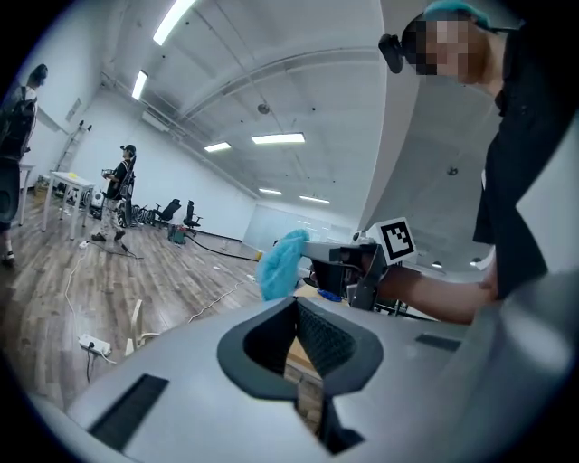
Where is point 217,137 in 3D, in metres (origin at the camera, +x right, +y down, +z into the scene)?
(-2.579, -3.188, 3.936)

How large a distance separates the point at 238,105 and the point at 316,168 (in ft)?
10.135

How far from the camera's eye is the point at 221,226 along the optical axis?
6017 mm

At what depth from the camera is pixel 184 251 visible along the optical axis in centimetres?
263.1

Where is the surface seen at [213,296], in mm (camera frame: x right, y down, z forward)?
(-1065, 935, 1605)

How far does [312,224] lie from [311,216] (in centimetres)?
41.1

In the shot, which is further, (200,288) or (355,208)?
(355,208)

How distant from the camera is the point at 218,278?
7.105 feet

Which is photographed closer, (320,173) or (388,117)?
(388,117)

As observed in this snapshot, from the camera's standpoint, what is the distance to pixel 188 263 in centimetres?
221.2

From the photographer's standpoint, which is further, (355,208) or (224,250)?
(355,208)

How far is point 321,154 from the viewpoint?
3719 mm

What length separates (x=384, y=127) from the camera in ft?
2.792

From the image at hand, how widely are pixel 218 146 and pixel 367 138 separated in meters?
3.926

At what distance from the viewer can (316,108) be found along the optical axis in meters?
2.282

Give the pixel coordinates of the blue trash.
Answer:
[282, 262]

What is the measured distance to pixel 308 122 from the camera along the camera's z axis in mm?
2741

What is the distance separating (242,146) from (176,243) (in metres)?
3.815
